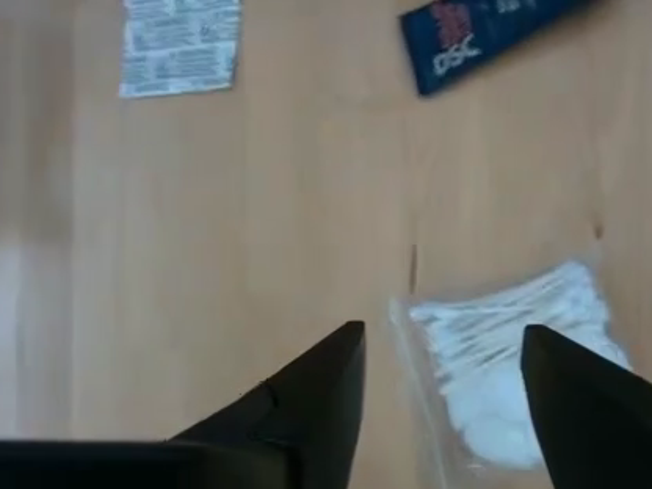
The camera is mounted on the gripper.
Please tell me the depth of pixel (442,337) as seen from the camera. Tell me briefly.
In this image, the depth of pixel (442,337) is roughly 0.230 metres.
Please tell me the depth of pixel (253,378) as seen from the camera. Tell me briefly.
In this image, the depth of pixel (253,378) is roughly 0.289 metres.
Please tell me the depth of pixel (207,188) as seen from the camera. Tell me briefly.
In this image, the depth of pixel (207,188) is roughly 0.315 metres.
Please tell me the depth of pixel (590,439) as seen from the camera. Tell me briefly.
In this image, the depth of pixel (590,439) is roughly 0.070 metres.
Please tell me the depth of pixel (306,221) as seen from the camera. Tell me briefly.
In this image, the depth of pixel (306,221) is roughly 0.282 metres.
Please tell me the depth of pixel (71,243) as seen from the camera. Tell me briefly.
In this image, the depth of pixel (71,243) is roughly 0.363 metres.
